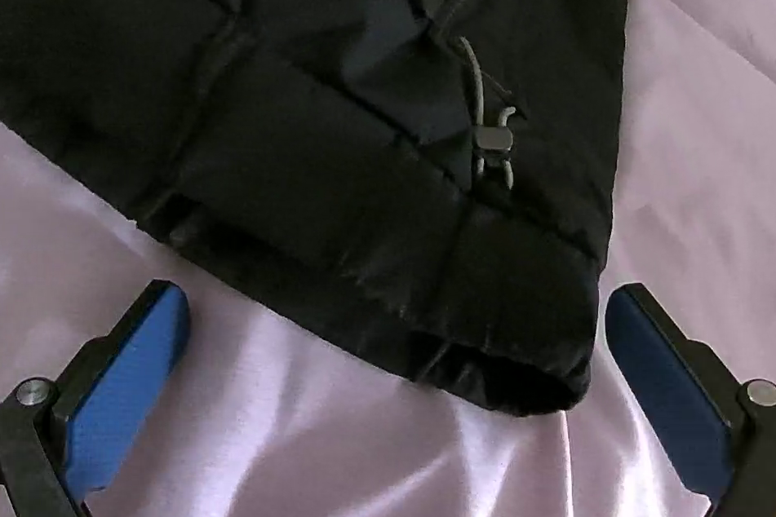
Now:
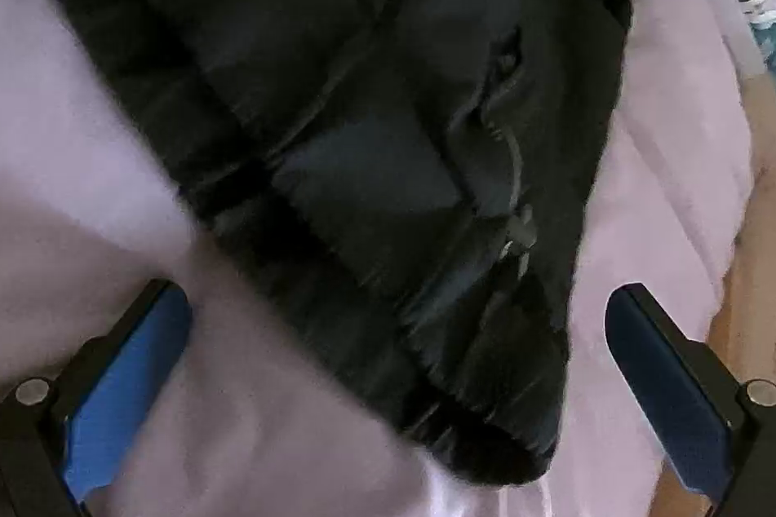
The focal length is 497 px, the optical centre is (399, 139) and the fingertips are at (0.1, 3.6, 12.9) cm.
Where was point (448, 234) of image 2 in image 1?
[385, 176]
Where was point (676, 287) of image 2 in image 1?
[763, 128]
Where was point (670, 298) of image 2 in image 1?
[751, 146]
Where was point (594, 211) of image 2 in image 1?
[633, 80]
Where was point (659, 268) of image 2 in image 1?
[735, 116]
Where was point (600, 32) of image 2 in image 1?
out of view
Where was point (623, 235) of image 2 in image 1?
[678, 94]
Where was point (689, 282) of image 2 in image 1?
out of view
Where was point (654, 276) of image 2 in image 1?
[731, 127]
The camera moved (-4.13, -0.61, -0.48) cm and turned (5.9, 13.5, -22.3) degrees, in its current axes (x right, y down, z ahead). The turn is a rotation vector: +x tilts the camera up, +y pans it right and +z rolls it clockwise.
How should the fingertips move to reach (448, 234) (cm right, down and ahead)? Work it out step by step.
In image 1: (385, 176)
Lens distortion: small
Corrected for the turn = (385, 176) rotated by (-5.9, -13.5, 22.3) degrees = (243, 197)
Shift in x = 243 - 448 = -205 px
Pixels from centre = 243 - 399 = -156 px
Depth = (focal length * move right - pixels from centre * move ahead) / shift = (497 * (-4.13) - (-156) * (-0.48)) / (-205) = (-2052.61 - 74.88) / (-205) = -2127.49 / (-205) = 10.4 cm
Right of the camera = (x - centre x) * depth / focal length = (448 - 399) * 10.4 / 497 = 1.0 cm
Down from the camera = (y - centre y) * depth / focal length = (234 - 139) * 10.4 / 497 = 2.0 cm
Offset = (right, down, depth) - fingertips = (1.0, 2.0, 10.4) - (0.1, 3.6, 12.9) = (0.9, -1.6, -2.5) cm
Between the fingers? no
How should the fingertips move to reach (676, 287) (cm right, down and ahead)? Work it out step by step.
In image 1: (763, 128)
Lens distortion: too large to triangulate
Depth by eye ~ 24.1 cm
Right of the camera ~ 15.7 cm
Down from the camera ~ 8.4 cm
Offset = (right, down, depth) - fingertips = (15.7, 8.4, 24.1) - (0.1, 3.6, 12.9) = (15.6, 4.8, 11.2) cm
Between the fingers? no
